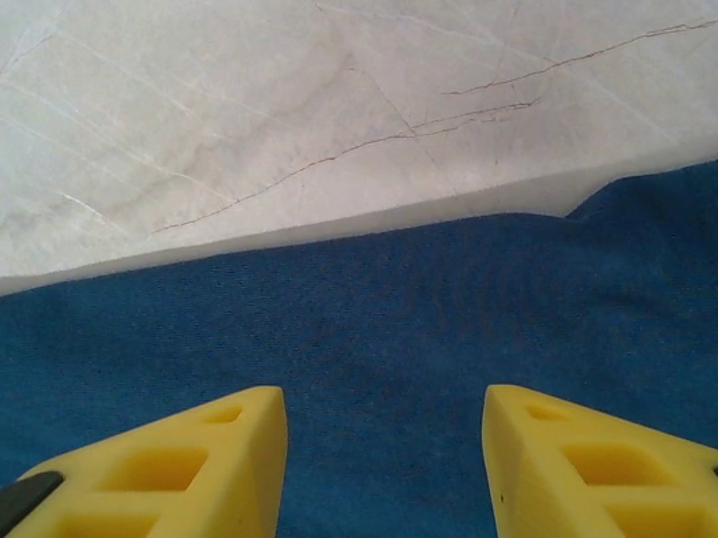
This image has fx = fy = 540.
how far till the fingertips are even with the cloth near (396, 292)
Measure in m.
0.050m
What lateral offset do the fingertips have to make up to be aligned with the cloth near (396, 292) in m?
Right by 0.004m
